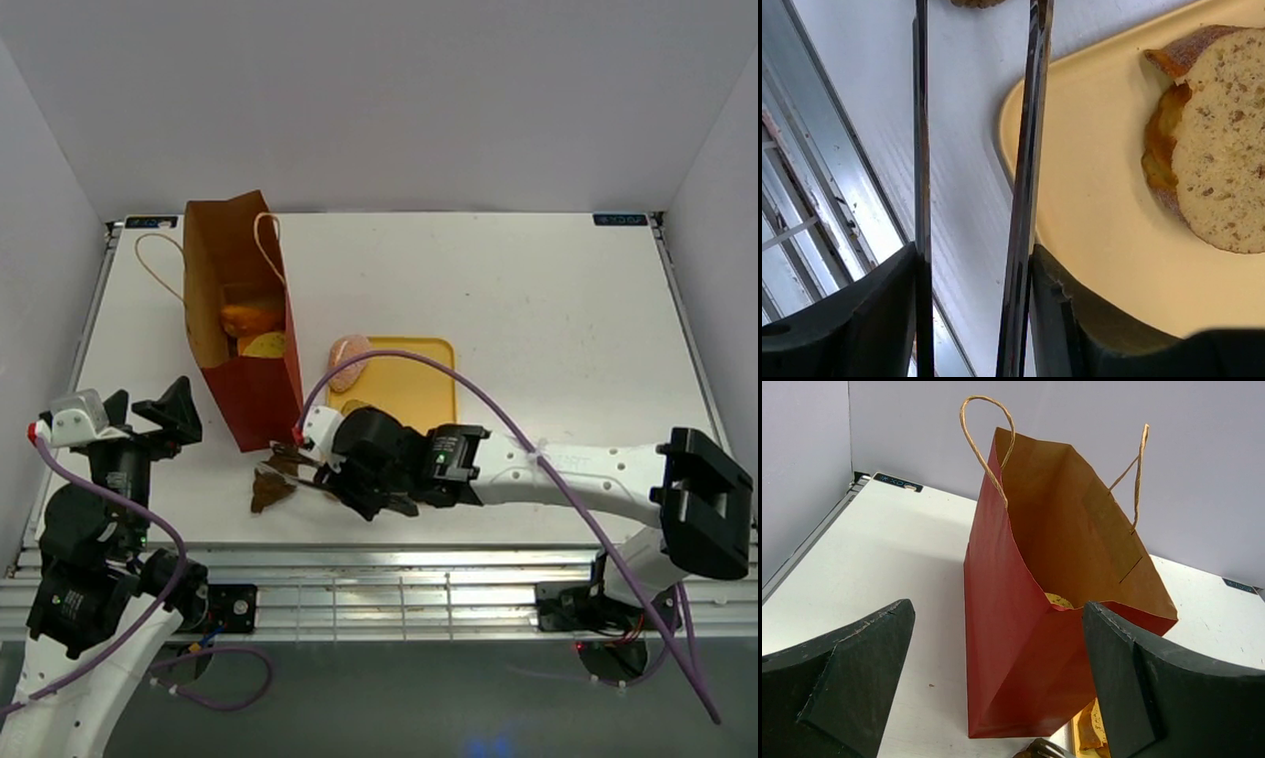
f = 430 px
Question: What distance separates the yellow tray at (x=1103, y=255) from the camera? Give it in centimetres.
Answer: 25.0 centimeters

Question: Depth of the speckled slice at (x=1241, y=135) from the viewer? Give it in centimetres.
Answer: 22.0 centimeters

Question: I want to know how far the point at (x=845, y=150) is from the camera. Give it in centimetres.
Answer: 24.2 centimeters

